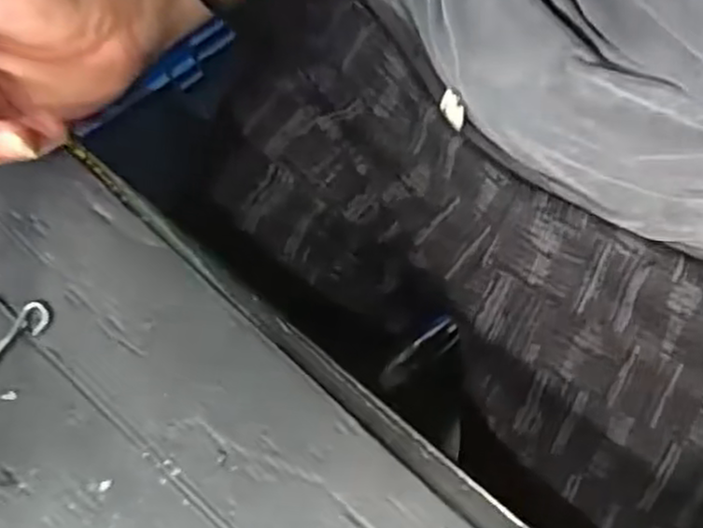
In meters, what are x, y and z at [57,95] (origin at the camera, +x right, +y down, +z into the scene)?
(-0.121, -0.069, 0.347)

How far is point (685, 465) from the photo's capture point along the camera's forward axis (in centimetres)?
39.7

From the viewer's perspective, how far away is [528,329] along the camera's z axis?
1.406 feet

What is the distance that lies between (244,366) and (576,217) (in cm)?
20.3

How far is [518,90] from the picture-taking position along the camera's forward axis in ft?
1.236

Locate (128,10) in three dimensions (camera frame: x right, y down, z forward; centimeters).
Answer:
(-8.9, -10.3, 33.9)

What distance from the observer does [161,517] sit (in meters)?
0.303

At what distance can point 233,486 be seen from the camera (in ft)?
0.989

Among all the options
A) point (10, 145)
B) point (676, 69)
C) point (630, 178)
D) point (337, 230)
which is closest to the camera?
point (10, 145)

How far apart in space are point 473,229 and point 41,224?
0.218 meters

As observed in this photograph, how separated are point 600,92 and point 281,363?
0.205m

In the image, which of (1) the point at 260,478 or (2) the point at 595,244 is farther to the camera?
(2) the point at 595,244

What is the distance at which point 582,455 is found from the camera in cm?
41.4

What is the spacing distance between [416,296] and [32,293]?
22.7cm

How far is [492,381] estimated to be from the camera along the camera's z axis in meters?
0.443

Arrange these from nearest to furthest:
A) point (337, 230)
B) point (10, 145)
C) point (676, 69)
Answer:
point (10, 145)
point (676, 69)
point (337, 230)

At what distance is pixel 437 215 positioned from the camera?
437mm

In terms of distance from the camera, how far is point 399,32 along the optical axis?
45.3 cm

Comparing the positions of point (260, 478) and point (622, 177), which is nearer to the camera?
point (260, 478)

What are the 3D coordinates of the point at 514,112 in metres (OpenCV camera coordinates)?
(0.088, -0.078, 0.384)

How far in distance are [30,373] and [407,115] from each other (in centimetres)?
24.2

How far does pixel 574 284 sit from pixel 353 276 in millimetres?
139

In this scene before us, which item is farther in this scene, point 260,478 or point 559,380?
point 559,380
